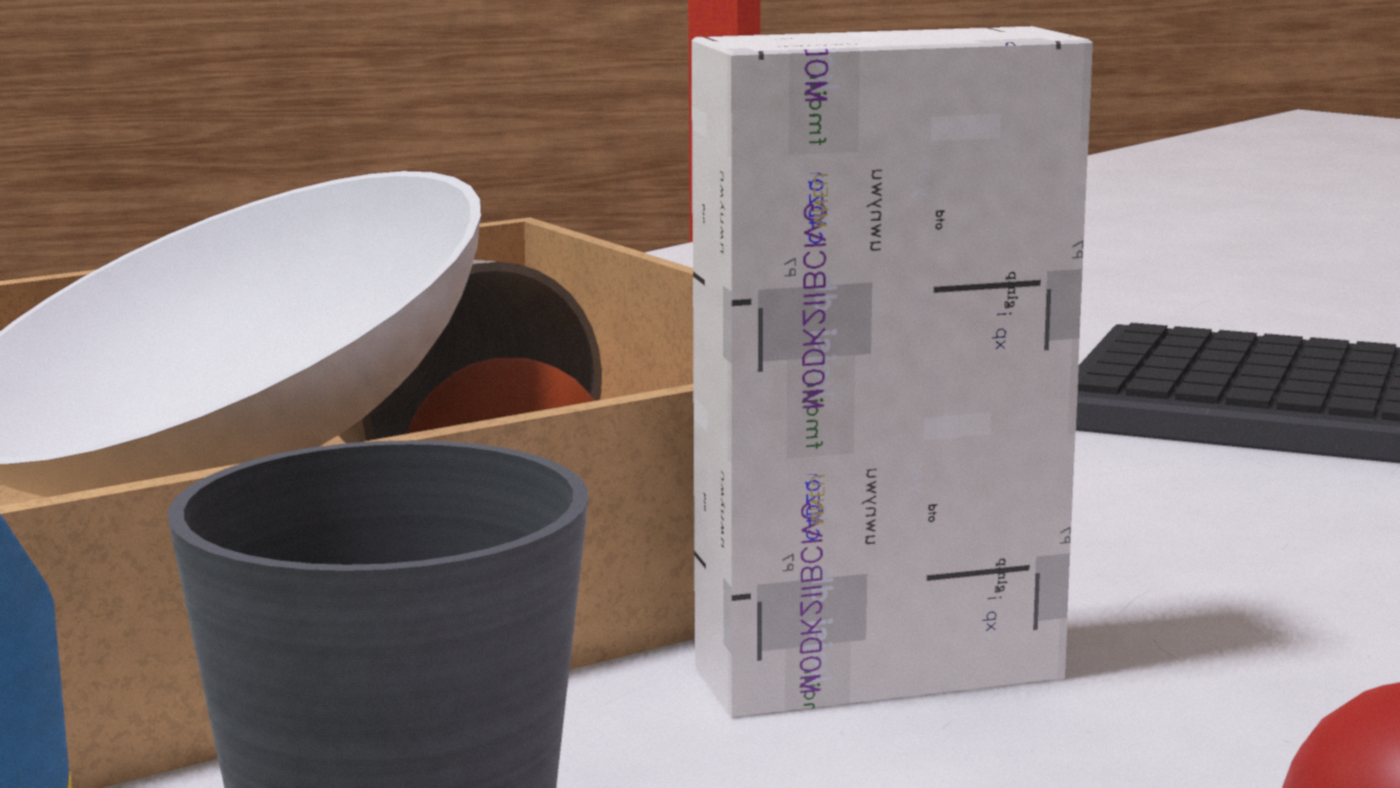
How far away does the bowl at (235, 334) sit from the point where this was shot? Report lengths in centimeters. Answer in JSON.

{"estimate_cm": 70.1}

Along the viewing direction, how far away is the box at (885, 360)? Report lengths in centimeters. Answer in JSON.

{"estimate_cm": 55.2}

how far apart the surface at (560, 665) and the bowl at (235, 334)
Report lengths in centimeters. Answer in JSON.

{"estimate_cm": 31.5}

Find the distance between the surface at (756, 626) and the camera. Report lengths in centimeters. Answer in JSON.

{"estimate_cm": 56.1}

i need the depth for the surface at (600, 481)
Report lengths in centimeters. Answer in JSON.

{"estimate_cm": 59.2}

Next, the distance between the box at (885, 360) and the surface at (1112, 765). Report lengths in centimeters. Answer in JSON.

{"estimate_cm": 11.8}

depth from camera for the surface at (743, 641)
Report lengths in centimeters. Answer in JSON.

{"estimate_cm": 56.2}

